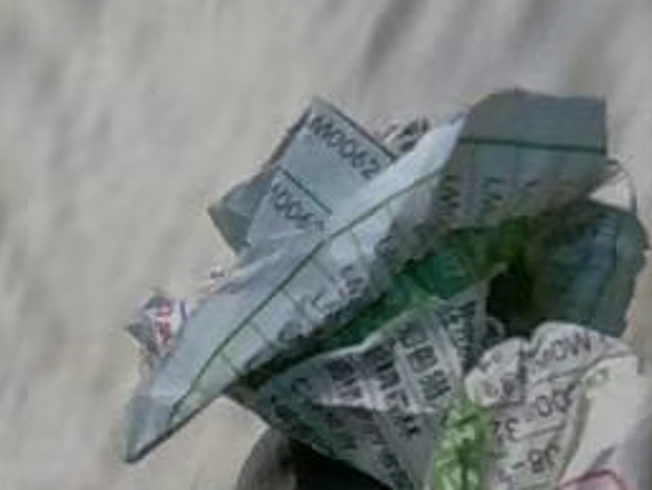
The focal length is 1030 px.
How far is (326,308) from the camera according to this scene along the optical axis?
0.241 ft

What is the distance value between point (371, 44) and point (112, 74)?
0.249 feet

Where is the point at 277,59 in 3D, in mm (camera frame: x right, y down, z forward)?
(-14, -51, 299)

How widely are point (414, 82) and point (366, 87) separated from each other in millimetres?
13

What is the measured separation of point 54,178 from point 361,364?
207 mm

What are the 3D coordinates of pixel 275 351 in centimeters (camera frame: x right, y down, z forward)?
(-0.4, 0.8, 7.2)

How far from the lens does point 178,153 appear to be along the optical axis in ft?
0.875

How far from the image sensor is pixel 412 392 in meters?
0.074

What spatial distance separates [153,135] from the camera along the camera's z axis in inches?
10.87

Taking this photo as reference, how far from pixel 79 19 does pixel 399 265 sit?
293mm

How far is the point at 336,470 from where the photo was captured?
77 mm

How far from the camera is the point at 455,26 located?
29.8 cm

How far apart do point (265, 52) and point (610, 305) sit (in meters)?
0.230

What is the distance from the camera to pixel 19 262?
0.789 ft

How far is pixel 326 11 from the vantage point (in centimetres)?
32.0

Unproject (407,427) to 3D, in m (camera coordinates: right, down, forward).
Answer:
(0.006, 0.013, 0.074)

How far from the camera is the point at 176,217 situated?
244 mm
